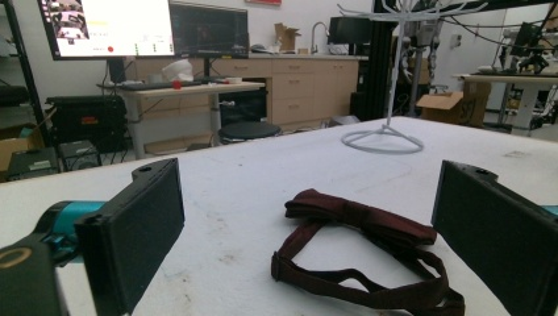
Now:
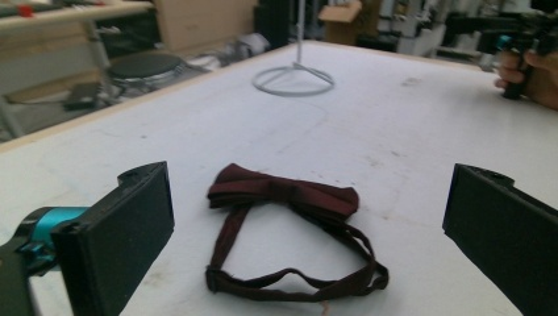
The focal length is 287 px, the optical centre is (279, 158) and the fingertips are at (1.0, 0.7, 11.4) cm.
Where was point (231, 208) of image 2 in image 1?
[305, 220]
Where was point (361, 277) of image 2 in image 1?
[429, 289]
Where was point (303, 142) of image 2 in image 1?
[383, 187]
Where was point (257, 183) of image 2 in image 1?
[331, 202]
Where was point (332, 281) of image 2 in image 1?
[394, 288]
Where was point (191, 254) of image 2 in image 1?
[262, 249]
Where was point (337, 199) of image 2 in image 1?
[412, 227]
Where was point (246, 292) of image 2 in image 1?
[306, 282]
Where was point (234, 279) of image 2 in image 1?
[297, 267]
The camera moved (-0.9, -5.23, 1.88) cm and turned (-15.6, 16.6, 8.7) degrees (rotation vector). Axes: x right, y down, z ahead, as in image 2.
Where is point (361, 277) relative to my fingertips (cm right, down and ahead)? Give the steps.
Match in image 1: (429, 289)
Lens distortion: small
Corrected for the turn = (429, 289) rotated by (15.6, -16.6, -8.7) degrees = (338, 181)
Shift in y = 181 - 277 = -96 px
Pixels from centre = 181 - 158 = 23 px
Depth = (focal length × move down - pixels from centre × move ahead) / shift = (287 × (-5.23) - 23 × 1.88) / (-96) = (-1501.01 - 43.24) / (-96) = -1544.25 / (-96) = 16.1 cm
Right of the camera = (x - centre x) × depth / focal length = (361 - 279) × 16.1 / 287 = 4.6 cm
Down from the camera = (y - centre y) × depth / focal length = (277 - 158) × 16.1 / 287 = 6.7 cm
Offset = (right, down, depth) - fingertips = (4.6, 6.7, 16.1) - (1.0, 0.7, 11.4) = (3.6, 6.0, 4.7) cm
Between the fingers? no
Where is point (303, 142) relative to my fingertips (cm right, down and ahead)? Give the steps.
Match in image 1: (383, 187)
Lens distortion: small
Corrected for the turn = (383, 187) rotated by (15.6, -16.6, -8.7) degrees = (293, 99)
Shift in y = 99 - 142 = -43 px
Pixels from centre = 99 - 158 = -59 px
Depth = (focal length × move down - pixels from centre × move ahead) / shift = (287 × (-5.23) - (-59) × 1.88) / (-43) = (-1501.01 - (-110.92)) / (-43) = -1390.09 / (-43) = 32.3 cm
Right of the camera = (x - centre x) × depth / focal length = (303 - 279) × 32.3 / 287 = 2.7 cm
Down from the camera = (y - centre y) × depth / focal length = (142 - 158) × 32.3 / 287 = -1.8 cm
Offset = (right, down, depth) - fingertips = (2.7, -1.8, 32.3) - (1.0, 0.7, 11.4) = (1.7, -2.5, 20.9) cm
Between the fingers? no
